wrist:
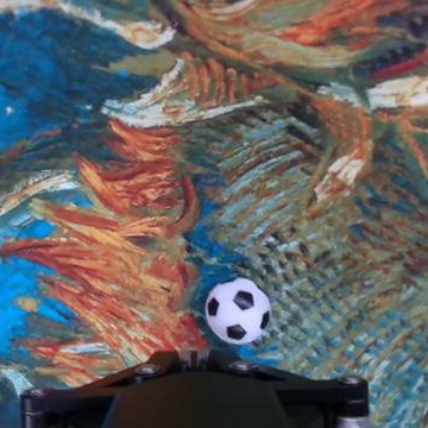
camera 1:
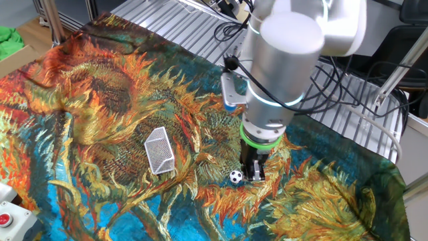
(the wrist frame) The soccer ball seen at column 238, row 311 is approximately 3.4 cm in width.
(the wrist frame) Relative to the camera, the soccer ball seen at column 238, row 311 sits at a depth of 27.6 cm.
